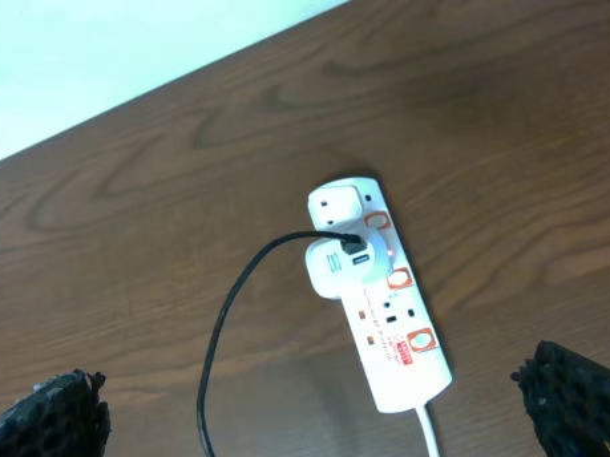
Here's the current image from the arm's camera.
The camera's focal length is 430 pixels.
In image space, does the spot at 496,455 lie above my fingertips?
No
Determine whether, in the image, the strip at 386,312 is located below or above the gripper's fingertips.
Above
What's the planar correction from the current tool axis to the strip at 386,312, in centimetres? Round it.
Right: 8 cm / down: 14 cm
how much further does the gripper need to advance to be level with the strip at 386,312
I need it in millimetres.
234 mm
